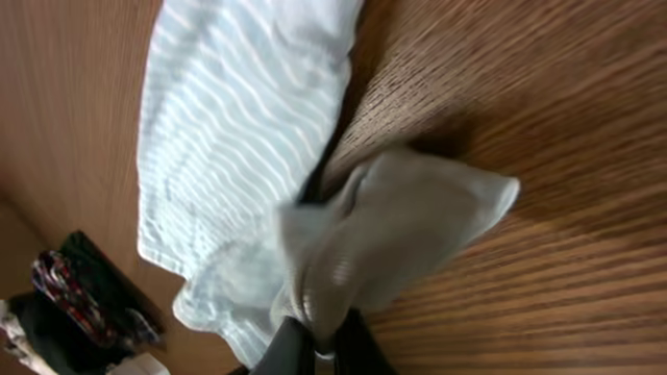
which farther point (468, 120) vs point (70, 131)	point (70, 131)
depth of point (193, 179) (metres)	0.19
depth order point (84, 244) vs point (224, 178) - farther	point (84, 244)
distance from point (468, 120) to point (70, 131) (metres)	0.34
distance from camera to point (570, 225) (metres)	0.10
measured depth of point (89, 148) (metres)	0.29
